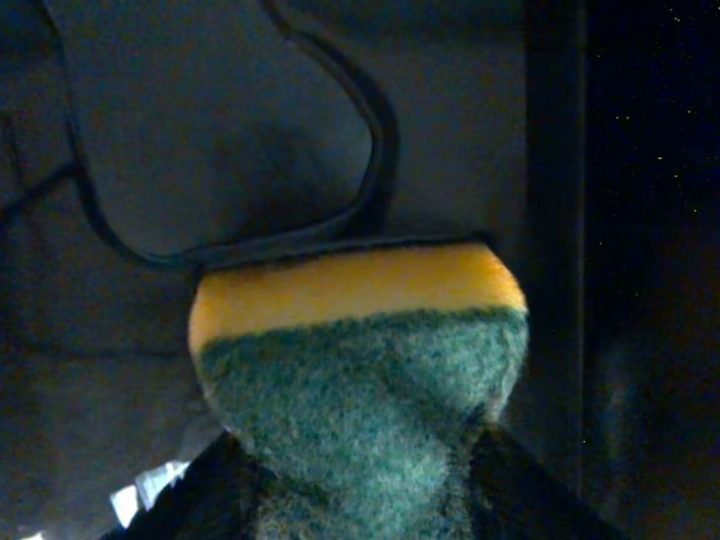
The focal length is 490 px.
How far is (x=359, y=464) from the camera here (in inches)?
3.00

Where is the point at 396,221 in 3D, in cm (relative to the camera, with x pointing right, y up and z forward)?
(0.8, 1.0, 10.3)

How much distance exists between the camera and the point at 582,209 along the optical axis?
10.6cm

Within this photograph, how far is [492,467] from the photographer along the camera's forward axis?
7.7 cm

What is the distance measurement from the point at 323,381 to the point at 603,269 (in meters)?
0.067

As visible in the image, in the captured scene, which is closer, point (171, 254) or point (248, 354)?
point (248, 354)

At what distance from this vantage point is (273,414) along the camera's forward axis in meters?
0.073

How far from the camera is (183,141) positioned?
0.095 metres

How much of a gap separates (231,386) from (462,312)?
3.7 cm

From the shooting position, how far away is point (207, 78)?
0.093 metres

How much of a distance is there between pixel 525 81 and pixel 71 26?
0.088 m

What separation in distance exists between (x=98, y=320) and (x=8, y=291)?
18mm

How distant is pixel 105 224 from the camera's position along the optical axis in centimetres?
9.7

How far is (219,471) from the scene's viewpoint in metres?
0.074

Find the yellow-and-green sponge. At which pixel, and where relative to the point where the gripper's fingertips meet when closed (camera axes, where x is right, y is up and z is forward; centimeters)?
[359,338], offset (-0.1, 2.4, -2.2)

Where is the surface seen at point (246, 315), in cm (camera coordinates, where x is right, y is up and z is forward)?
(-1.8, -0.7, 7.7)

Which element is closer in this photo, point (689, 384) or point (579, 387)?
point (689, 384)
